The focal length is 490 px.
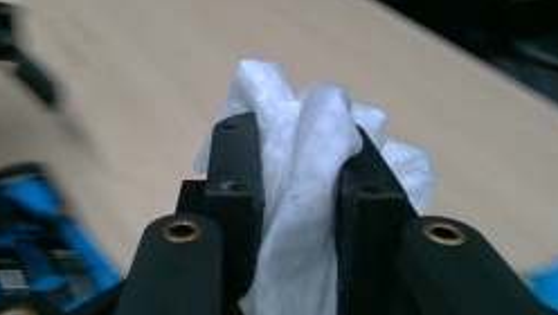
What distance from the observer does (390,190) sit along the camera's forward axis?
0.08 meters

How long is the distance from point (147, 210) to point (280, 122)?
0.788ft

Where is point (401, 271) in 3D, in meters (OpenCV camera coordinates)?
(0.017, 0.016, 0.071)

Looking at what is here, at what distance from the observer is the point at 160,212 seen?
1.025 feet

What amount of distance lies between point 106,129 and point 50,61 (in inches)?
4.20

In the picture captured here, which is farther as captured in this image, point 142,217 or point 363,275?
point 142,217

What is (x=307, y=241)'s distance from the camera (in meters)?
0.08

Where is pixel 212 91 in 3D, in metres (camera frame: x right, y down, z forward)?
(-0.056, -0.056, 0.408)

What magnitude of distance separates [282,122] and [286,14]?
455 millimetres

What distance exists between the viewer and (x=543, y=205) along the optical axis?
1.208 ft

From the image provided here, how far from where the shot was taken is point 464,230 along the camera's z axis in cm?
7.1

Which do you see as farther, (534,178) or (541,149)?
(541,149)

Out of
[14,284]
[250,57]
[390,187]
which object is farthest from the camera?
[250,57]

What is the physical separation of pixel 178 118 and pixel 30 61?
120 millimetres

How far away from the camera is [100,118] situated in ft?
1.20

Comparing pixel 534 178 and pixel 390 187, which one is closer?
pixel 390 187

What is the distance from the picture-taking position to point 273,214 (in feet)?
0.27

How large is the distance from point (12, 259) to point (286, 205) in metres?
0.22

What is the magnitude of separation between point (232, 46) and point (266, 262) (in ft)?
1.33

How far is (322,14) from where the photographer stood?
0.53m

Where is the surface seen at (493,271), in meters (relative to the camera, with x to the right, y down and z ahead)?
(0.026, 0.014, 0.063)

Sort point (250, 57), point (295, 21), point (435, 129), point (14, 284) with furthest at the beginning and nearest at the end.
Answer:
1. point (295, 21)
2. point (250, 57)
3. point (435, 129)
4. point (14, 284)

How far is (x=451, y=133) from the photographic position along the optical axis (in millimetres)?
411
